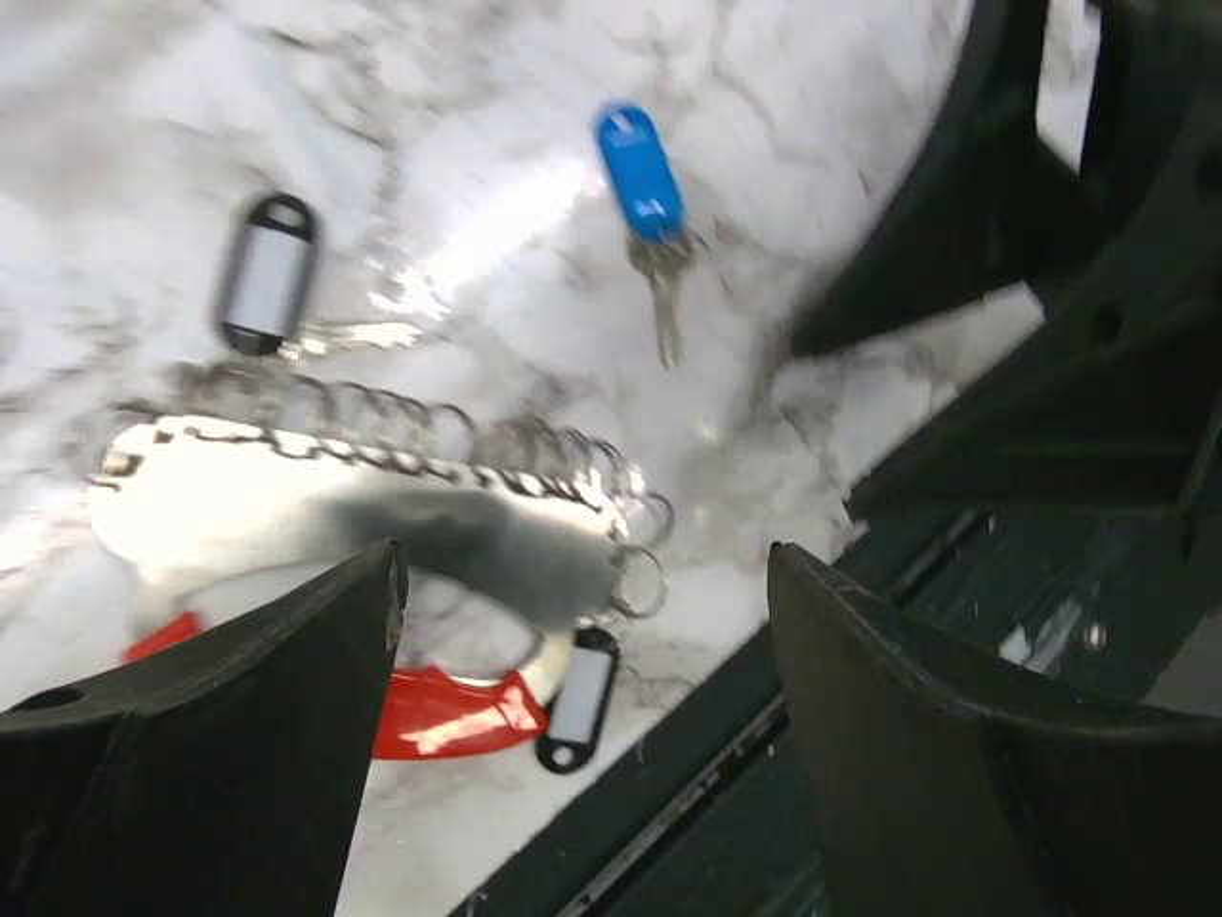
Question: To drag the red clip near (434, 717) away from the silver key near (659, 262), should I pull it rightward in the picture?
Answer: no

Question: If a reach ended at the red clip instead of the silver key near (659, 262), which way must the arm go to fix it, left or right?
Answer: right

